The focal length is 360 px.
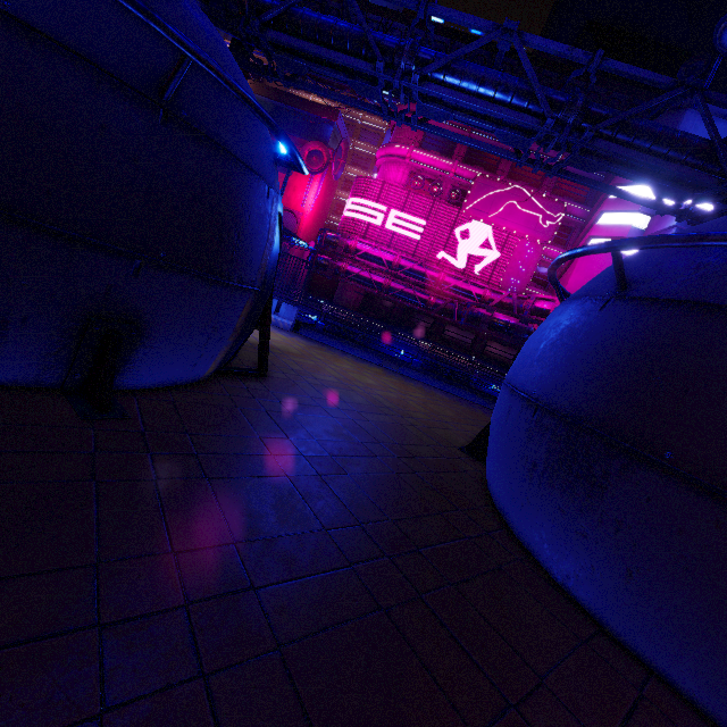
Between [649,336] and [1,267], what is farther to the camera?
[649,336]

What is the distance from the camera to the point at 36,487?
8.75ft

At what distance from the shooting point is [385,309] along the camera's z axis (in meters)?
42.6

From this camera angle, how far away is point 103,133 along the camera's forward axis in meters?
3.36

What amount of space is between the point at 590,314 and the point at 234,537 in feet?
15.2

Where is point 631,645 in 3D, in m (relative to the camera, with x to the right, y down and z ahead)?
(2.45, 2.59, 3.33)

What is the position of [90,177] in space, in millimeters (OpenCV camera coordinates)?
(-2510, -1706, 3340)

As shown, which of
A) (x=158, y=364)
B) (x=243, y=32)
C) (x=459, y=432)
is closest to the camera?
(x=158, y=364)

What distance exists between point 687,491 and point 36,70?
638cm

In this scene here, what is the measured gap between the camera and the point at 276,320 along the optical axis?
47.2 feet

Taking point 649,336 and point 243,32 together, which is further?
point 243,32

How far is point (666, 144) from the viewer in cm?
989

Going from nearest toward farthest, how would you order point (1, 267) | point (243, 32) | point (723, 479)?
point (723, 479) → point (1, 267) → point (243, 32)

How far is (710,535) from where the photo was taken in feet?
9.29

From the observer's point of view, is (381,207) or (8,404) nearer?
(8,404)

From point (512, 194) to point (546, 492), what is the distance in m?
40.7

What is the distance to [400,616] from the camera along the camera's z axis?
2.76 meters

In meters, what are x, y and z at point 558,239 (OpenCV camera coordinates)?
(21.15, -13.51, 39.47)

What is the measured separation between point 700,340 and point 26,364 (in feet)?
21.2

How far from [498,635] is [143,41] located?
6.36 meters

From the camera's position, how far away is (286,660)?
7.00ft

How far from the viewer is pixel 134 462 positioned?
3336 mm

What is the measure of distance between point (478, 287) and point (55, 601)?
39.7m
